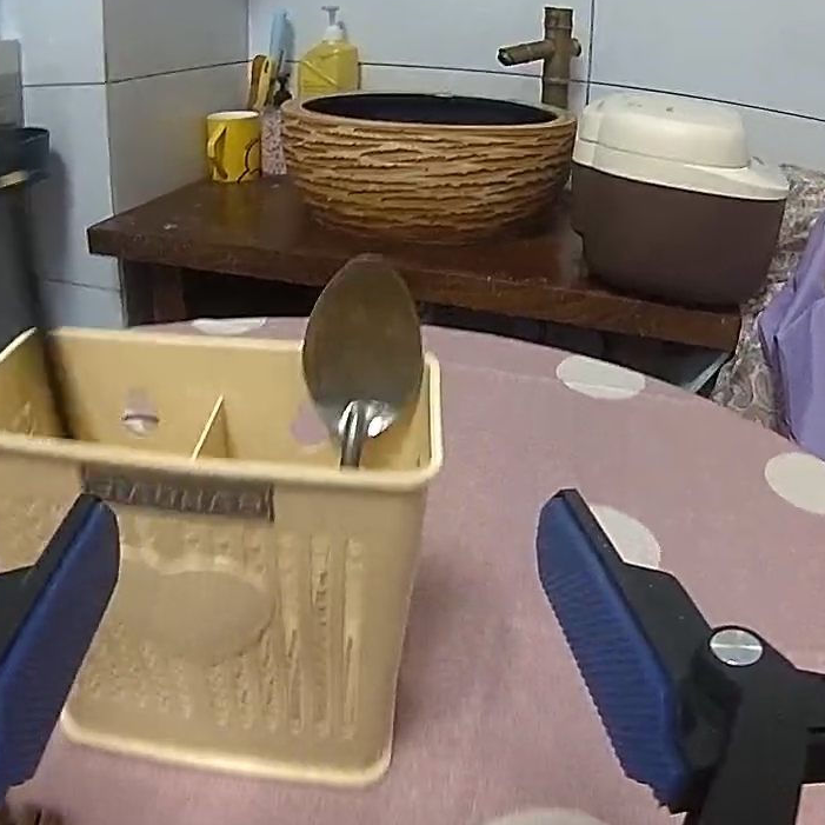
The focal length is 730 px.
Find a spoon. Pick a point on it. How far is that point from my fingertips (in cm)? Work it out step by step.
Where the fingertips would meet: at (334, 514), depth ~ 12.9 cm
Spoon: at (361, 353), depth ~ 22.0 cm
Ahead = object depth - fingertip depth = 22.0 - 12.9 = 9.1 cm
Right of the fingertips ~ 0.9 cm
Down from the fingertips ~ -2.5 cm
Total distance = sqrt(ahead**2 + right**2 + down**2) = sqrt(9.1**2 + 0.9**2 + (-2.5)**2) = 9.5 cm
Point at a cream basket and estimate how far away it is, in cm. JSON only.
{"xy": [251, 640], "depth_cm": 19.9}
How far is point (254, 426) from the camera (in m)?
0.242
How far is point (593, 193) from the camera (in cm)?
66.6
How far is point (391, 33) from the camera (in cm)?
112.2
